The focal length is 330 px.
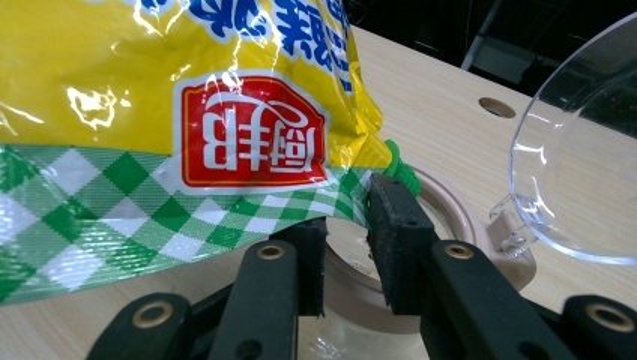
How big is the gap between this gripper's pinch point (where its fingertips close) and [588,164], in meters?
0.097

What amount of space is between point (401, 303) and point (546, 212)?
0.082m

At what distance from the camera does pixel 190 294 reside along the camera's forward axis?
0.185 m

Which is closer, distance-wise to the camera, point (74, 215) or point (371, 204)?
point (74, 215)

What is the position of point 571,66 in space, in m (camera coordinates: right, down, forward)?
(0.095, -0.042, 0.121)

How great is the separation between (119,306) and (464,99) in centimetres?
43.4

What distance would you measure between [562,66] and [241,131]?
125 millimetres

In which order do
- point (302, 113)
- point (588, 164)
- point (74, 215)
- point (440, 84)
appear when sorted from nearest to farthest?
point (74, 215), point (302, 113), point (588, 164), point (440, 84)

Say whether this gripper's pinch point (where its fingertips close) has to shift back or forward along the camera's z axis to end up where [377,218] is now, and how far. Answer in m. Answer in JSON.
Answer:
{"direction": "back", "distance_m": 0.025}

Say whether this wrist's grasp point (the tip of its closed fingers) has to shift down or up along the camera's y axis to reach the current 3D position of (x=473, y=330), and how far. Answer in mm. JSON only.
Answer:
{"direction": "down", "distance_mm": 18}

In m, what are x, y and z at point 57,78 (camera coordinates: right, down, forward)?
(-0.049, -0.019, 0.061)

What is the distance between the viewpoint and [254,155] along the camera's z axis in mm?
79

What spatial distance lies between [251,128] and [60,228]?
0.042m

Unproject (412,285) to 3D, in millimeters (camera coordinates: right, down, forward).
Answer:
(22, 25, 77)

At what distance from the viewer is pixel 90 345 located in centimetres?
15.9

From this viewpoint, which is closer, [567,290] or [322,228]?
[322,228]

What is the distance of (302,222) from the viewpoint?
79mm

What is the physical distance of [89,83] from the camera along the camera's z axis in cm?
6.3

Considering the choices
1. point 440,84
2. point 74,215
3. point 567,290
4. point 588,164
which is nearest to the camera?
point 74,215

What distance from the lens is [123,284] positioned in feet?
0.602

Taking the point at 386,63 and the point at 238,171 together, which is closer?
the point at 238,171

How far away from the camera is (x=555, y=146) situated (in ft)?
0.425

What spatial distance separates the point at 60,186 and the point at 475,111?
43.8 centimetres

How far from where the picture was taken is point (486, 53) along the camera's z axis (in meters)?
1.485

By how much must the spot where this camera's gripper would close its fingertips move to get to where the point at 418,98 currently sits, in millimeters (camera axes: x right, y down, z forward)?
(117, -109, 298)

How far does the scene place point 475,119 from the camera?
398mm

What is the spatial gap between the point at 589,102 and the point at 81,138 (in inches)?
6.39
